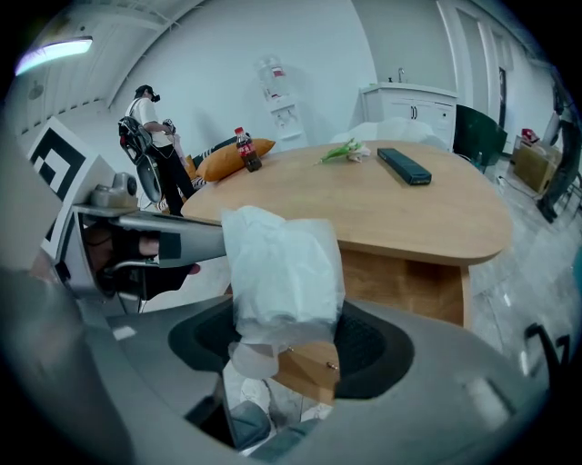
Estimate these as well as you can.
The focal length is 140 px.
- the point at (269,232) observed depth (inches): 3.6
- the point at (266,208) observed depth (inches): 9.6
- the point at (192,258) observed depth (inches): 3.7
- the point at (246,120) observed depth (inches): 53.8
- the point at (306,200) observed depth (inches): 8.8
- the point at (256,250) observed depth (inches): 3.4
